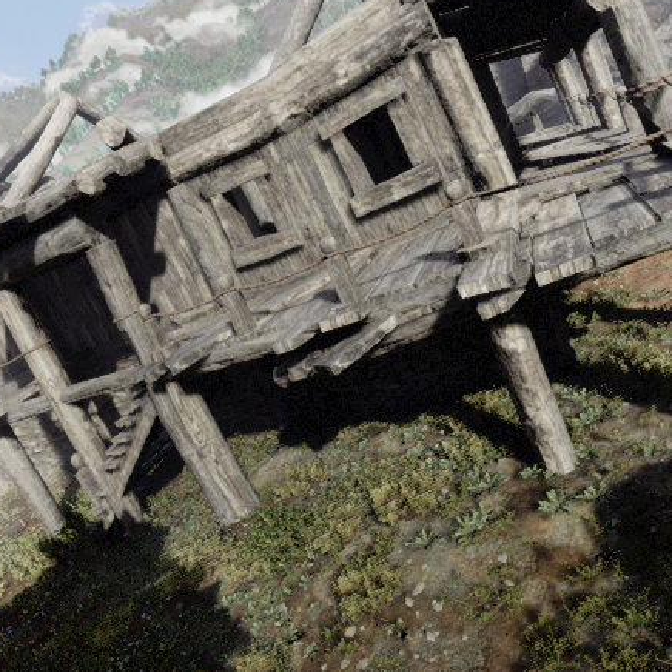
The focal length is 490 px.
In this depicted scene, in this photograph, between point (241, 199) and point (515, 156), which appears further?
point (241, 199)

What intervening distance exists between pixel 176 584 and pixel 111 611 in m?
1.05

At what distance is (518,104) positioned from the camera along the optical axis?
75.4 feet

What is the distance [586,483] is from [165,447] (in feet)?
27.2

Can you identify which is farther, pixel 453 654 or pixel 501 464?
pixel 501 464

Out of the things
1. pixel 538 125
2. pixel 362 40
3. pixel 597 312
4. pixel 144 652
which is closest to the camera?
pixel 144 652

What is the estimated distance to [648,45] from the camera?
19.0ft

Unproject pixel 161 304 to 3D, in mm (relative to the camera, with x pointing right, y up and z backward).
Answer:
(-3404, 603, -9518)

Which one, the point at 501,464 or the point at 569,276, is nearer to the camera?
the point at 569,276

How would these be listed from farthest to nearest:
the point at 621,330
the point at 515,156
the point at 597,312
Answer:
the point at 515,156 > the point at 597,312 > the point at 621,330

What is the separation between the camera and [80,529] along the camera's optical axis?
31.0 ft

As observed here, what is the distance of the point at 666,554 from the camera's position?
13.9 feet

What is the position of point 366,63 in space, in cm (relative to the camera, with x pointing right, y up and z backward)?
(39, 362, -670)

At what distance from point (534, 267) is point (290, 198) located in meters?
4.47

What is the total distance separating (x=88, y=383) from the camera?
7.77 meters

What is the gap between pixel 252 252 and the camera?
8377 mm

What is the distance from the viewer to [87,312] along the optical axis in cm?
1024

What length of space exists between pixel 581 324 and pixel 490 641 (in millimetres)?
5699

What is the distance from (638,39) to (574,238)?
9.21 ft

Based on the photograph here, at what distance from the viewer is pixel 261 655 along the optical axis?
16.3 ft

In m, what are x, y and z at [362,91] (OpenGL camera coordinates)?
(0.36, 3.39, -6.97)

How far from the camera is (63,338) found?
1083 centimetres

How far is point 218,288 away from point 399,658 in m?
6.32
